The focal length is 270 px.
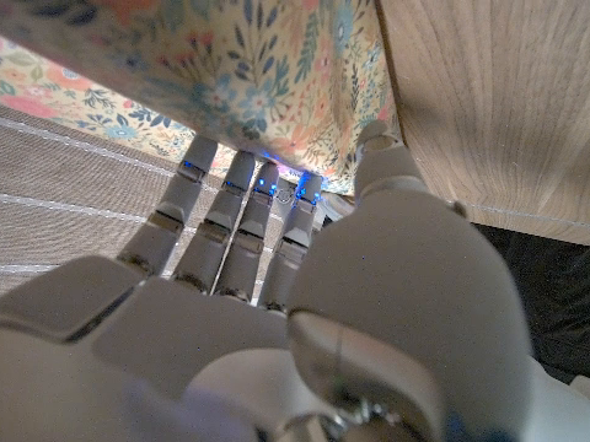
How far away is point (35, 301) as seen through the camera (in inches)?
2.03

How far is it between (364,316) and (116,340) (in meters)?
0.051

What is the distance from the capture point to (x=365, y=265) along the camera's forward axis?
55 millimetres

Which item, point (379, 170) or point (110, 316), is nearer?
point (110, 316)

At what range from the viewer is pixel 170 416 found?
47mm

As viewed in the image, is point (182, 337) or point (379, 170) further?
point (379, 170)

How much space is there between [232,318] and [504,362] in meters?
0.053

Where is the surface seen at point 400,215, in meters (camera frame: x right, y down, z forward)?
(0.021, -0.001, 0.059)

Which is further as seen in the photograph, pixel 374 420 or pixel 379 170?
pixel 379 170

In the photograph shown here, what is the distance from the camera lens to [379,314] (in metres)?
0.050

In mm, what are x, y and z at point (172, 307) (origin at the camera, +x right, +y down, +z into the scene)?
(-30, 19, 63)

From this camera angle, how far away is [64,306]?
53 millimetres

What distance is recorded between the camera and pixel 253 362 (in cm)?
5.6

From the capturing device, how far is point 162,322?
59 millimetres

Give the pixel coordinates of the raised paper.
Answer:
(234,62)

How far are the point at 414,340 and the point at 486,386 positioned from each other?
12 millimetres

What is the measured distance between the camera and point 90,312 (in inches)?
2.16
